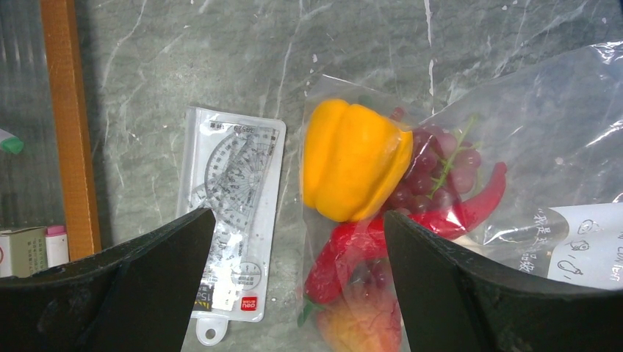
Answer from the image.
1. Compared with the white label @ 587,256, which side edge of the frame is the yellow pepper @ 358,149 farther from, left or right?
Right
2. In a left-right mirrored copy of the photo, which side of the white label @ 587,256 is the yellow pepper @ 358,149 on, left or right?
Right
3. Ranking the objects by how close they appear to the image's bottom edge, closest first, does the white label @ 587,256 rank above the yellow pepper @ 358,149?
Yes
